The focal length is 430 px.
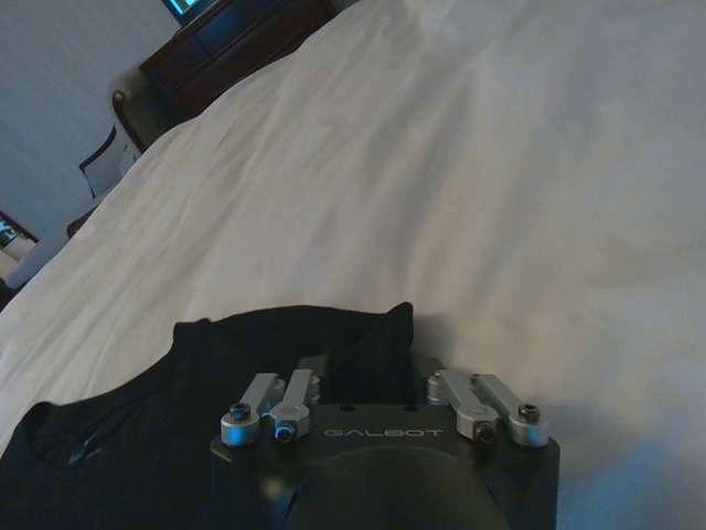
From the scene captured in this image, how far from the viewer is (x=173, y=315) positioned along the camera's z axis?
37.4 cm

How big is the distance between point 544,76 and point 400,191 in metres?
0.126

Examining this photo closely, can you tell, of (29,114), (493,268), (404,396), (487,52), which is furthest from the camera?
(29,114)

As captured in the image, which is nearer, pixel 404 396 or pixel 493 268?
pixel 404 396

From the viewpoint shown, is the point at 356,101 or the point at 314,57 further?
the point at 314,57

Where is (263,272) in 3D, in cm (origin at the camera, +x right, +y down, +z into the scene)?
(-6.6, 0.3, 33.4)

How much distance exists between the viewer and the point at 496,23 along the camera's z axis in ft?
1.322

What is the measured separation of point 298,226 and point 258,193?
140mm

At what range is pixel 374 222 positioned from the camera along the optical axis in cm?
30.1

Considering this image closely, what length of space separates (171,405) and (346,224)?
16.7cm

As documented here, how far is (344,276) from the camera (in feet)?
0.913

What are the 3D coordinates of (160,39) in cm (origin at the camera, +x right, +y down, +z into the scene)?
(-126.9, -155.0, 289.9)

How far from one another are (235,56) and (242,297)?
2.601 meters

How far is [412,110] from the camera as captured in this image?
384mm

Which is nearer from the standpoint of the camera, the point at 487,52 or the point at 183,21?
the point at 487,52

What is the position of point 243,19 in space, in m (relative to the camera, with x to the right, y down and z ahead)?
(-0.588, -1.395, 2.404)

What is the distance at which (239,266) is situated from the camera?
14.37 inches

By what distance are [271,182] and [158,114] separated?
8.911ft

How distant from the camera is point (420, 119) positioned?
366 millimetres

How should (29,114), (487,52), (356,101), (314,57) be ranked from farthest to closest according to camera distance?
(29,114)
(314,57)
(356,101)
(487,52)

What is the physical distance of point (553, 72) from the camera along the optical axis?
0.295m

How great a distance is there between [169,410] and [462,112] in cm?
30.1

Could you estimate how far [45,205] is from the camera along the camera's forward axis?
3.626 meters
